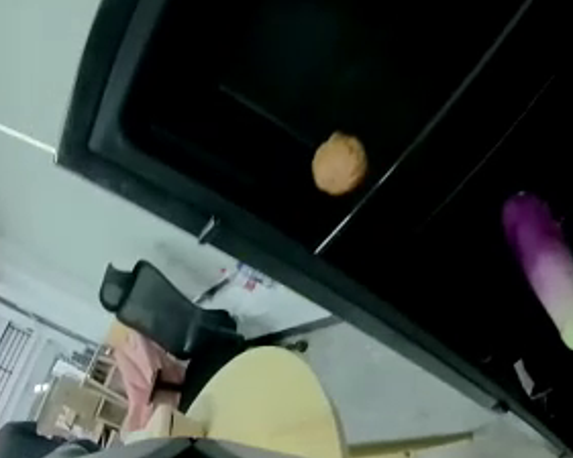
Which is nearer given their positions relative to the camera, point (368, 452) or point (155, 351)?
point (368, 452)

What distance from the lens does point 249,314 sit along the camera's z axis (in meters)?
1.55

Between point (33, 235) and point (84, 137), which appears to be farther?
point (33, 235)

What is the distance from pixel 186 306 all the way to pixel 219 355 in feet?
1.04

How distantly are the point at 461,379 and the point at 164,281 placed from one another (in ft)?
4.88

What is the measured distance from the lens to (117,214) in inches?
60.61

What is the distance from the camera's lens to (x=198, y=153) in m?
0.19

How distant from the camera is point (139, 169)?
0.17m

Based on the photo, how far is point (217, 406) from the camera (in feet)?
1.79

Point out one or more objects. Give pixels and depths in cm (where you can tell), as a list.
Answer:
- eggplant (553, 279)
- orange food (339, 161): 18.8 cm

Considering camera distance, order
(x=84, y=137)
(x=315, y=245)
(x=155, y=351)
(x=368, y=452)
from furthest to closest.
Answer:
(x=155, y=351) > (x=368, y=452) > (x=315, y=245) > (x=84, y=137)

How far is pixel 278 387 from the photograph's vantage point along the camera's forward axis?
433mm

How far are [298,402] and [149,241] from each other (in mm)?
1566

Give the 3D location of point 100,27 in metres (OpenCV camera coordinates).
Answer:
(-0.088, -0.112, 0.133)

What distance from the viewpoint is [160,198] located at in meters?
0.18

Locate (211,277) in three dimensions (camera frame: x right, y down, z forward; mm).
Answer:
(-480, 310, 1917)

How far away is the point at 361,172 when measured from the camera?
191mm

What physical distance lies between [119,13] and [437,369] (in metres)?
0.36
